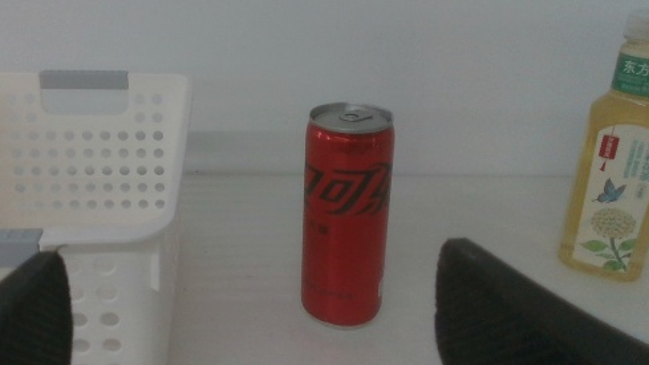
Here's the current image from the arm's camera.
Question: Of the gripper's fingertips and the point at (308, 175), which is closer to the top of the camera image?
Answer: the point at (308, 175)

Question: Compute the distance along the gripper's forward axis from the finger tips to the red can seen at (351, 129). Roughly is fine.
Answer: 0.23 meters

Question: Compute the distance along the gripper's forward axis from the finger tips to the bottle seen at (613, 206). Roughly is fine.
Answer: 0.30 meters

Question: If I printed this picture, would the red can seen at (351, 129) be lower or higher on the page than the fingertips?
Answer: higher

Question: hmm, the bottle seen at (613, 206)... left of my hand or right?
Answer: right

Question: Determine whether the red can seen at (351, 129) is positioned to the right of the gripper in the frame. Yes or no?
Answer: yes

